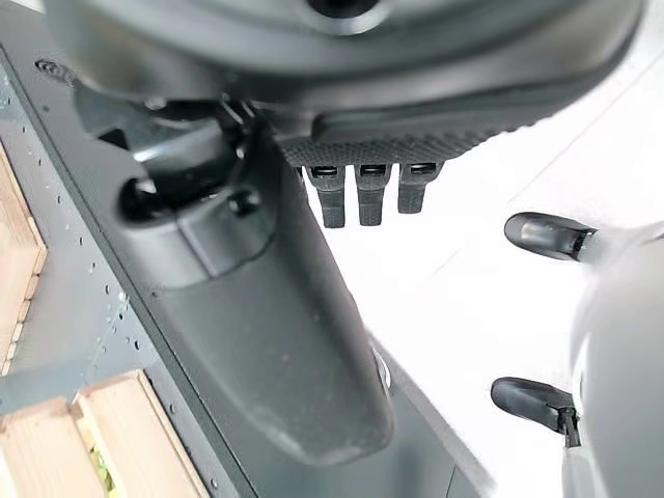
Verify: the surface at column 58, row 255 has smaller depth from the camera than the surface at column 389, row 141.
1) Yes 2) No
2

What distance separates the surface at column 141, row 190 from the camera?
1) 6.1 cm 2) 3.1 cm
1

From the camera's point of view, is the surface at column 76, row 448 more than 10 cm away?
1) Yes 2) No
1

